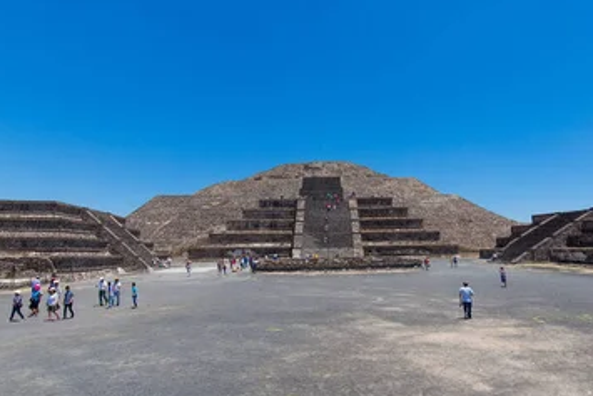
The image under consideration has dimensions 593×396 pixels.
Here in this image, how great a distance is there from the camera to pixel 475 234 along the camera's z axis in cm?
4596

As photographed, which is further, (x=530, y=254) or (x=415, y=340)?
(x=530, y=254)

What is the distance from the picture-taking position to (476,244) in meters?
44.1

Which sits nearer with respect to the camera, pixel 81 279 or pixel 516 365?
pixel 516 365

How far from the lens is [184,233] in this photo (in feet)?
158

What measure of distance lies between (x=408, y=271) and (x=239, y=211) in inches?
1091

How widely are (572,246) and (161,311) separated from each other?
28.7m

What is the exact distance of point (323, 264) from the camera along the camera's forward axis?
2823 cm

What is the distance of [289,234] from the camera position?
130 feet

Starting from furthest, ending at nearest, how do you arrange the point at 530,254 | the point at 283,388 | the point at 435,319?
1. the point at 530,254
2. the point at 435,319
3. the point at 283,388

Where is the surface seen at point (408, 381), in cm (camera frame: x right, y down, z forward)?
(160, 263, 645)

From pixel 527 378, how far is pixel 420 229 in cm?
3461

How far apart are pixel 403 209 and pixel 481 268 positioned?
45.1 feet

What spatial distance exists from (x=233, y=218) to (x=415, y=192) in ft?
74.8

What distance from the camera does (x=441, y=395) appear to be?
5889 millimetres

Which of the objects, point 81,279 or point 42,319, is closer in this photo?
point 42,319

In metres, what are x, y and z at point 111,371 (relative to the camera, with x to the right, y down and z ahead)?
(-2.93, 2.77, 7.42)

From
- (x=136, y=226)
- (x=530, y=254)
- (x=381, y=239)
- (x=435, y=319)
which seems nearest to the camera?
(x=435, y=319)

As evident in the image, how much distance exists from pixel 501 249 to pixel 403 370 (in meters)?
34.0

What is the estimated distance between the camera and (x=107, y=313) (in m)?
14.0

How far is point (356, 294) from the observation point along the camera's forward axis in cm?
1681

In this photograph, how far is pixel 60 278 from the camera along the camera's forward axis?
933 inches

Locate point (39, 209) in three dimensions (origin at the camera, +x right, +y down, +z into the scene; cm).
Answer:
(-1640, 82, 3048)
